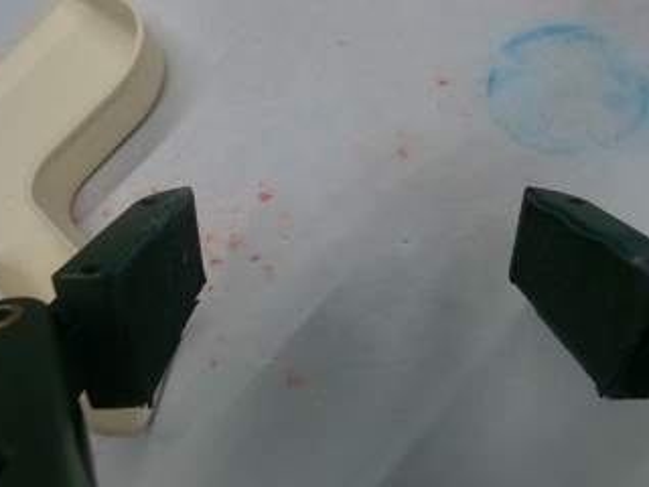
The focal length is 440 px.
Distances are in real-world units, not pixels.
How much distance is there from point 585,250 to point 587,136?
66 millimetres

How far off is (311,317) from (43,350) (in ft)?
0.236

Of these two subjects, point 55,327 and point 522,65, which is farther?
point 522,65

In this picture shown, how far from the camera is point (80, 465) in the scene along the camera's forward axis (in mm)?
49

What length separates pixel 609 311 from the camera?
0.239ft

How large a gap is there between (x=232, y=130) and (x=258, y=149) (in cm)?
1.4

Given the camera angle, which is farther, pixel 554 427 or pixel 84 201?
pixel 84 201

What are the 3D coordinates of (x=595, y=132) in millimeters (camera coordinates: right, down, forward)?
(79, -32, 125)

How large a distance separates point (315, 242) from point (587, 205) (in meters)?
0.073

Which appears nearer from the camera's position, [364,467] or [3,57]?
[364,467]

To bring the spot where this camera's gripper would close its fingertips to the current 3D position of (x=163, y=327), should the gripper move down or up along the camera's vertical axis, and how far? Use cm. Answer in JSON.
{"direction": "down", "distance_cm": 2.1}

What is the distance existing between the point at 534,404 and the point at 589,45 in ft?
0.367

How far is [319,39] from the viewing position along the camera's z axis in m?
0.165

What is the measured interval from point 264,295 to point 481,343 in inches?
2.43

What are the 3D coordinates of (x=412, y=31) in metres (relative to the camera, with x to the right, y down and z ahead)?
(0.031, -0.076, 0.156)

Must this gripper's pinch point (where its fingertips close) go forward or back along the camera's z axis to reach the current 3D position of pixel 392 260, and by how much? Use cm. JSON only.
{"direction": "forward", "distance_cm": 1.8}

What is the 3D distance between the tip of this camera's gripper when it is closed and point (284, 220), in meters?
0.037

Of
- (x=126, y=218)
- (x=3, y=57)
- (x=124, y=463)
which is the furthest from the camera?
(x=3, y=57)

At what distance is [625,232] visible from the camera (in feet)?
0.246

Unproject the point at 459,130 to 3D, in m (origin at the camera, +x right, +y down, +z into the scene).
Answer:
(0.042, -0.035, 0.136)

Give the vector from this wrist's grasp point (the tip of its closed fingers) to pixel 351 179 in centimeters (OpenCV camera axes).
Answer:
(0.1, -1.6, 3.1)

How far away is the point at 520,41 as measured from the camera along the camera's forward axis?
0.143 metres

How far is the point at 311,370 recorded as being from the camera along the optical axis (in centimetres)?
11.9

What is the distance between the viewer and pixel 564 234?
0.267 ft

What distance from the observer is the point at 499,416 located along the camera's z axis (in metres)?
0.104

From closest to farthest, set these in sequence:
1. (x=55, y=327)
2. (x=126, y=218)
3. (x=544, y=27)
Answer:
1. (x=55, y=327)
2. (x=126, y=218)
3. (x=544, y=27)

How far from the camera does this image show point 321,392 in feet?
0.382
